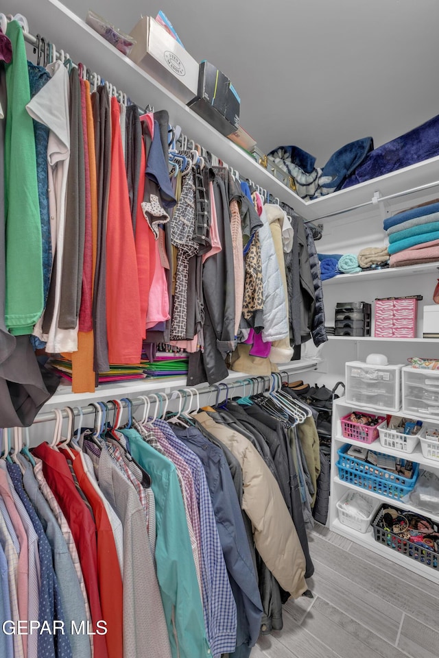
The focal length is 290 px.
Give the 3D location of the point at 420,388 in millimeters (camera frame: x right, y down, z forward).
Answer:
(1182, 354, 1681)

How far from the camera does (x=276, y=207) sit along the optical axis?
145cm

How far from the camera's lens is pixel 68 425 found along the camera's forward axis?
93 cm

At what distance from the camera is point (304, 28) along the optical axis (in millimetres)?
1352

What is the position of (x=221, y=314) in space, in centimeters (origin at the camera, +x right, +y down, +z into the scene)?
(1, -6, 110)

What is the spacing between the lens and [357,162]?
1.87 m

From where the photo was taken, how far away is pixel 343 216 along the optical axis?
2.30 meters

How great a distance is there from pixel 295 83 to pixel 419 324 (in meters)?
1.69

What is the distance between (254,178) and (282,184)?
0.19m

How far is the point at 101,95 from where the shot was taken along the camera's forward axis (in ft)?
2.71

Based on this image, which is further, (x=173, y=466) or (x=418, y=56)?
(x=418, y=56)

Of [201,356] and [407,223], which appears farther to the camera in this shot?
[407,223]

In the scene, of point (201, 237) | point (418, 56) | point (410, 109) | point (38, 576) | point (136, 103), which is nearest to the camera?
point (38, 576)

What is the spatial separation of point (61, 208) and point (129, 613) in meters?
1.03

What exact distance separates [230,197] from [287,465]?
1217 mm

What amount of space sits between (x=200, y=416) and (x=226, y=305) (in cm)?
54

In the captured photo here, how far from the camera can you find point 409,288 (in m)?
2.02

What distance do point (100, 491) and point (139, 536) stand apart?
0.16m

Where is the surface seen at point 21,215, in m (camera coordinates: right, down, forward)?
(-0.42, -0.24, 0.61)

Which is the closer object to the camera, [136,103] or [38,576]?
[38,576]

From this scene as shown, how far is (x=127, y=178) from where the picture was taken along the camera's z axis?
0.87 metres

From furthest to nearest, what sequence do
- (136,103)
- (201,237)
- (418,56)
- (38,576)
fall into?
(418,56) > (136,103) > (201,237) > (38,576)

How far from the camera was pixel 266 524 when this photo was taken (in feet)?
3.54
